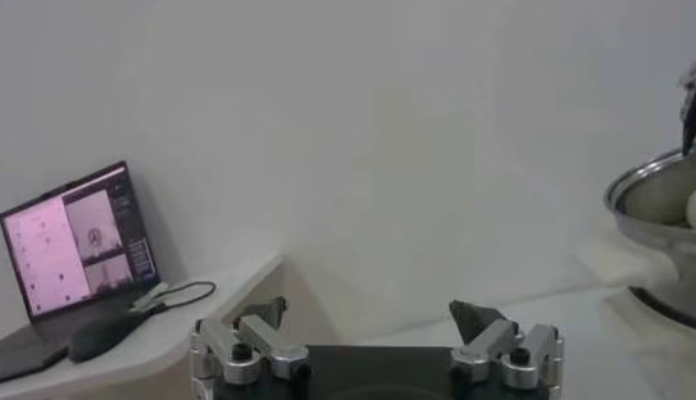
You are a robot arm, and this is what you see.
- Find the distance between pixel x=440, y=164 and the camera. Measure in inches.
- 26.9 in
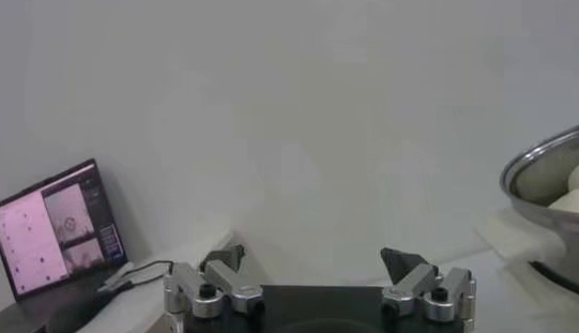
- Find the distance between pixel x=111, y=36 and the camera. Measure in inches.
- 29.6 in
